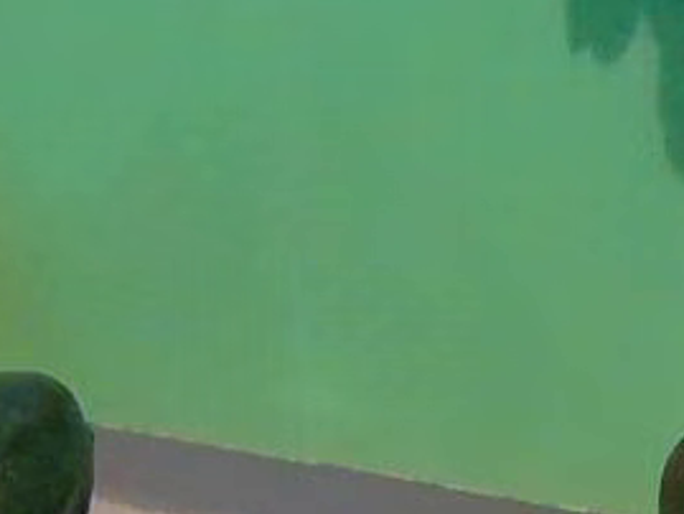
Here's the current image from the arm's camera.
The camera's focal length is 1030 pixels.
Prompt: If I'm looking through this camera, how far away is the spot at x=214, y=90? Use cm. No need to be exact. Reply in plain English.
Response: The spot at x=214, y=90 has a depth from the camera of 31 centimeters.

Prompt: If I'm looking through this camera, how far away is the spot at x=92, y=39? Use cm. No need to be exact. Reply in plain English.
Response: The spot at x=92, y=39 has a depth from the camera of 31 centimeters.

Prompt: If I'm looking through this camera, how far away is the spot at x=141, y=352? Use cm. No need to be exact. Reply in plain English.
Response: The spot at x=141, y=352 has a depth from the camera of 37 centimeters.

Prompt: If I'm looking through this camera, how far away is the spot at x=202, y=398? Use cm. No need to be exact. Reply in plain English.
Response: The spot at x=202, y=398 has a depth from the camera of 37 centimeters.

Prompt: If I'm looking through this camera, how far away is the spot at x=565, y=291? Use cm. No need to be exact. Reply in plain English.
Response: The spot at x=565, y=291 has a depth from the camera of 30 centimeters.

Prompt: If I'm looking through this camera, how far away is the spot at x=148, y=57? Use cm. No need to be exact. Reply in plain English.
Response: The spot at x=148, y=57 has a depth from the camera of 31 centimeters.

